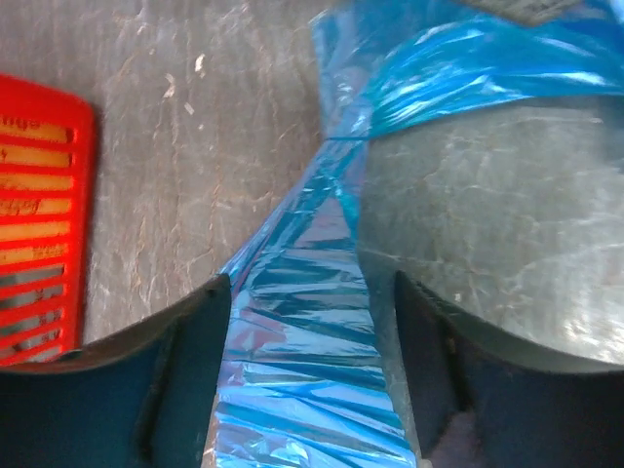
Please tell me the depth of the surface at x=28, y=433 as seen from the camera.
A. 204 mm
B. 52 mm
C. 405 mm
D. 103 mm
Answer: B
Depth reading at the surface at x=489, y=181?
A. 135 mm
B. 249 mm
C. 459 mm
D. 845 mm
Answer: A
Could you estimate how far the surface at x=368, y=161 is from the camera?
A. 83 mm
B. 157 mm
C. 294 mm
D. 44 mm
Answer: B
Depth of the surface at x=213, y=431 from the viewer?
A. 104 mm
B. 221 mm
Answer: B
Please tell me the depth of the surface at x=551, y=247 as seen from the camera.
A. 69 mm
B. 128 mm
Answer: B
